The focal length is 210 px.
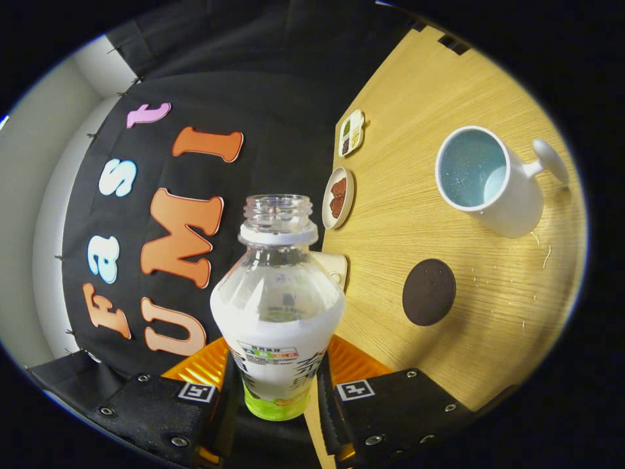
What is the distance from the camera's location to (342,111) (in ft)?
2.826

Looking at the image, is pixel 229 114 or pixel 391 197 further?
pixel 229 114

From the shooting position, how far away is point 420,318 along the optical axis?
0.254 meters

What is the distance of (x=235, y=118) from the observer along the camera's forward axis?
0.771m

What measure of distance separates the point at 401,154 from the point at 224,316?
458mm

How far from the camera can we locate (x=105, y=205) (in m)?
0.623

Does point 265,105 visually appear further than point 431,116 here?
Yes

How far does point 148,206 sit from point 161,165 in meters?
0.213

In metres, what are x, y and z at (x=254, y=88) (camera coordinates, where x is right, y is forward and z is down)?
(-0.243, 0.799, -0.843)

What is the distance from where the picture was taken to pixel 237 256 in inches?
28.29

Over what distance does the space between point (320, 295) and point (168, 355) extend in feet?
3.295

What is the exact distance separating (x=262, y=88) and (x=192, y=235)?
34.59 inches

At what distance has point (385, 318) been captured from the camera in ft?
1.081

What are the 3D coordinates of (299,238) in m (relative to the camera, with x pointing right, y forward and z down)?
(-0.005, 0.081, 0.002)

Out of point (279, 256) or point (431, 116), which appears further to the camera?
point (431, 116)

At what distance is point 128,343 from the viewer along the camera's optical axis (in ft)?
1.914

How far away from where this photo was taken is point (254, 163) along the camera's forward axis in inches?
30.18
